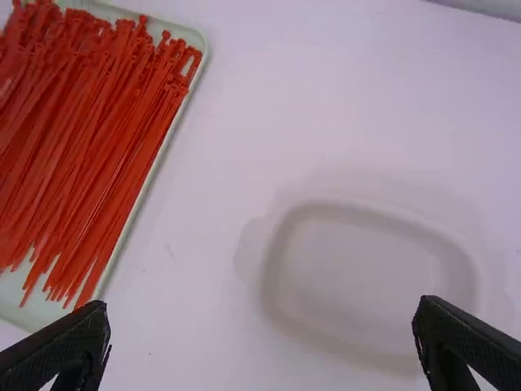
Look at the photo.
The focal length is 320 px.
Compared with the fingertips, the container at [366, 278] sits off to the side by 10cm right.
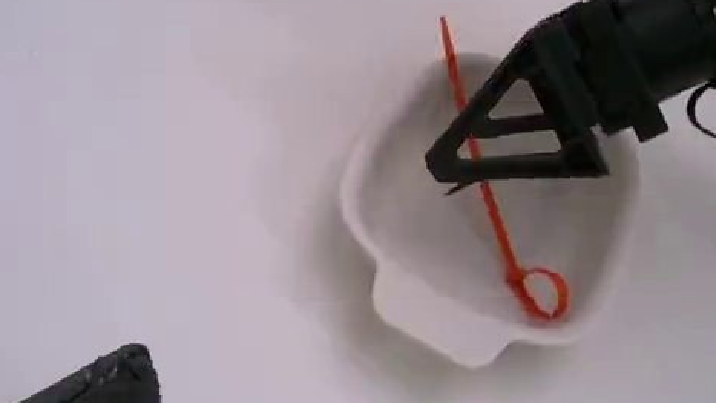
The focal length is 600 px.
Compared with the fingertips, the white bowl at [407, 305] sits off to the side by 2cm left.
